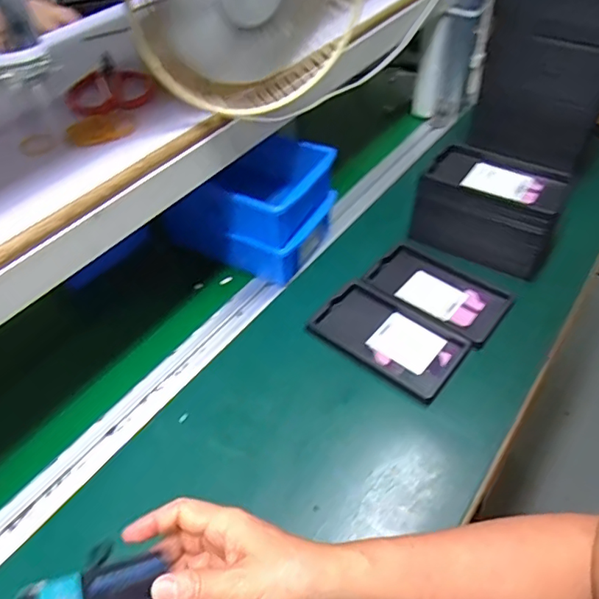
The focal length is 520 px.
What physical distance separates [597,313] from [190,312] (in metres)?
0.897

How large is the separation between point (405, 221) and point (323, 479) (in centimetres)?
33.8

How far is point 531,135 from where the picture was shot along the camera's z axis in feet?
2.601

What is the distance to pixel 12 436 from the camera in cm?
64.4

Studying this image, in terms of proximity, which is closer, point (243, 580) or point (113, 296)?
point (243, 580)

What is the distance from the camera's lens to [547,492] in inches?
52.10

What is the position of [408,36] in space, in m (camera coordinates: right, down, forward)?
(0.152, -0.367, 0.732)

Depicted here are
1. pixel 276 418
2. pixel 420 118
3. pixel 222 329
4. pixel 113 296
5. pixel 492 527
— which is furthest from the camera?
pixel 420 118

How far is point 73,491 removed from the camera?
49.3cm

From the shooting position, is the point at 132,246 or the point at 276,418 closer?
the point at 276,418

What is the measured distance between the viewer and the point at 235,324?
619mm

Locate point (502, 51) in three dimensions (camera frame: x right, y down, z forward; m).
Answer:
(0.298, -0.366, 0.772)

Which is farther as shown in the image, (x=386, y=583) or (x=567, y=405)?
(x=567, y=405)

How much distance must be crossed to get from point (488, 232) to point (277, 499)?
0.384 metres

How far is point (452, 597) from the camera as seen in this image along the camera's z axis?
353 mm

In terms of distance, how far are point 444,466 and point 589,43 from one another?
1.699 ft

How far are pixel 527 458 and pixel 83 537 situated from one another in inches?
46.05

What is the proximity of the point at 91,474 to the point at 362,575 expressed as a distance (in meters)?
0.287

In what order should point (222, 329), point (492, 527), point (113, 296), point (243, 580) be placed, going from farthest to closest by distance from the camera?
point (113, 296)
point (222, 329)
point (492, 527)
point (243, 580)

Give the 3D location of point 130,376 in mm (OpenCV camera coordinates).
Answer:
(-221, 101, 688)

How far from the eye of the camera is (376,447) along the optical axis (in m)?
0.500

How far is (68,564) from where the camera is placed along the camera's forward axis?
0.456 meters

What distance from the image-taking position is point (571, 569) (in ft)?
1.174
